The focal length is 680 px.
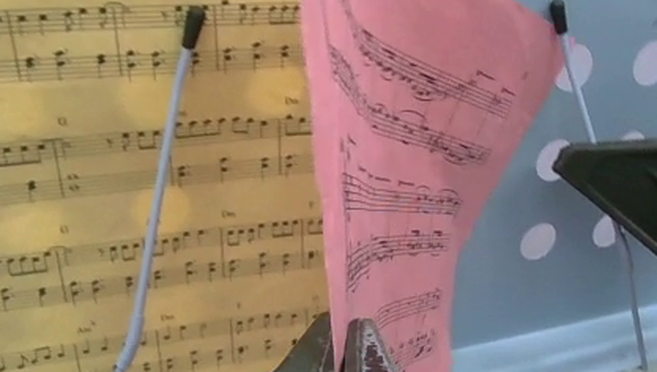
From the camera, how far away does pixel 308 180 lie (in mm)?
269

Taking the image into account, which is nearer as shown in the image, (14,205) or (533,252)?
(14,205)

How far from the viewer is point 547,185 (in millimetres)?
318

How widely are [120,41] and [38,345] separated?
118 mm

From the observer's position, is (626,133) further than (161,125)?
Yes

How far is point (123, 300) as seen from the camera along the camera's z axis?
0.859 feet

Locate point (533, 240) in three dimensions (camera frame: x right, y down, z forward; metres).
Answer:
(0.103, 0.027, 0.332)

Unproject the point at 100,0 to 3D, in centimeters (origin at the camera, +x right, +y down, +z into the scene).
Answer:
(-7.0, -5.7, 21.8)

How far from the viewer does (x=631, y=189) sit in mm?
267

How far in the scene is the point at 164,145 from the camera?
0.239m

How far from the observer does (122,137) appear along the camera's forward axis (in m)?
0.239

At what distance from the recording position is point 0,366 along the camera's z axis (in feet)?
0.842

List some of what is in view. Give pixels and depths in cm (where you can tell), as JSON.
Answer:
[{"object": "pink page", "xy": [399, 134]}, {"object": "yellow page", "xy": [52, 119], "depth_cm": 22.9}]

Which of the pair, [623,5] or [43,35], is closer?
[43,35]

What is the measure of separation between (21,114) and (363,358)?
0.531 ft

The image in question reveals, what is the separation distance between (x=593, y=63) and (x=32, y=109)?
0.225m

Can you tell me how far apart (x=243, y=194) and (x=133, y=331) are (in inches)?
2.52

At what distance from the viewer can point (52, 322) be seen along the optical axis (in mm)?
256
